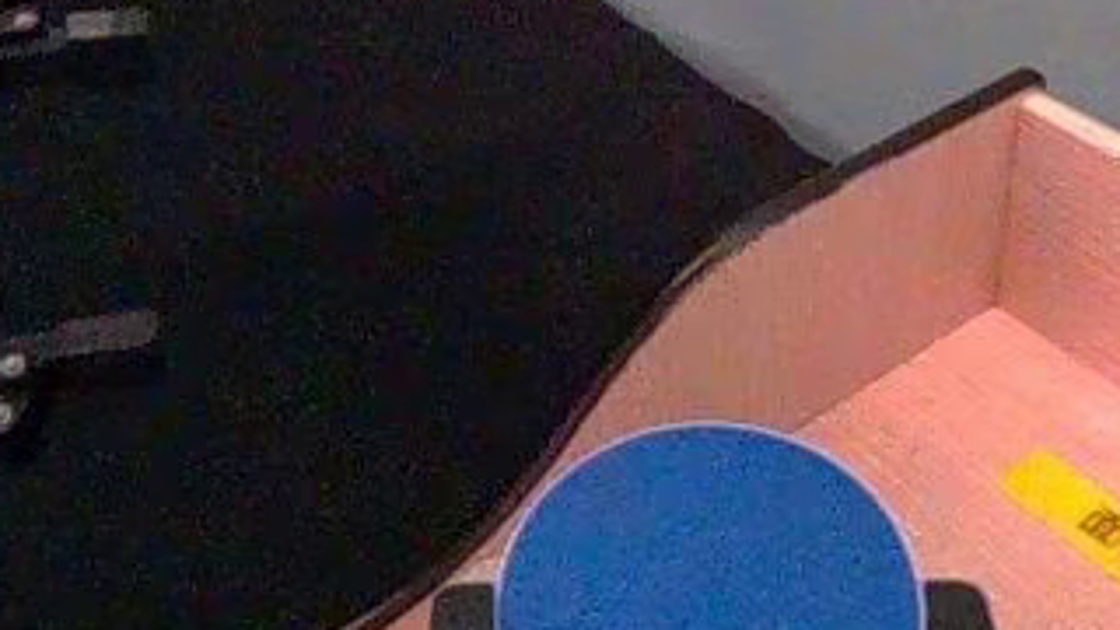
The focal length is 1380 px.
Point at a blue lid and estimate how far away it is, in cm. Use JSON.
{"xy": [712, 610], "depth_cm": 14.9}
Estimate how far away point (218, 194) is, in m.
0.490
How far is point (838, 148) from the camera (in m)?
0.484
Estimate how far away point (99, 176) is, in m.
0.503
